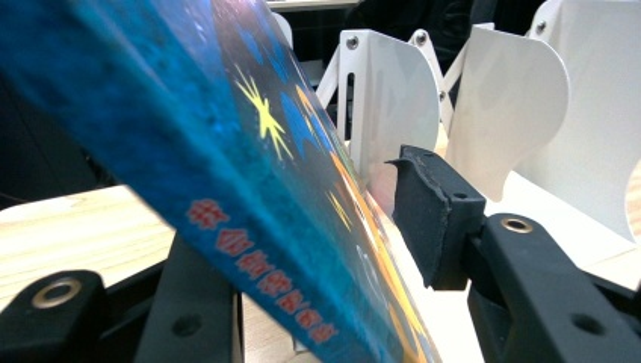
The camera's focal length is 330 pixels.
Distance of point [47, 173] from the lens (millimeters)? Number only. 1301
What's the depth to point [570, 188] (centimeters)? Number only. 30.2
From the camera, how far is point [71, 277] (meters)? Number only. 0.059
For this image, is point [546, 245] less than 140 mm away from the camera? Yes.
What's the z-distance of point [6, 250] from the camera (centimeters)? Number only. 28.3
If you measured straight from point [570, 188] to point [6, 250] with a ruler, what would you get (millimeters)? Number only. 507
